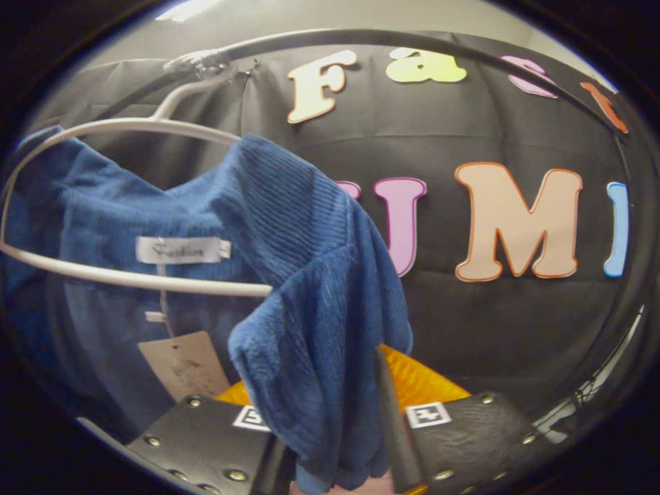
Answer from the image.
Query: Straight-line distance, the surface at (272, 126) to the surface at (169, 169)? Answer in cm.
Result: 38.0 cm.
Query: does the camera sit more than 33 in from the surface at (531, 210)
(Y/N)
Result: N.
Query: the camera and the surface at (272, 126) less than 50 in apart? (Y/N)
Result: Y.
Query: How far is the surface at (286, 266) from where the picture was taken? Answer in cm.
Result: 11.5 cm.
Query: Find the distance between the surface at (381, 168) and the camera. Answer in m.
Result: 0.498 m.
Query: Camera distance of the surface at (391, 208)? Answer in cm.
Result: 50.0 cm.
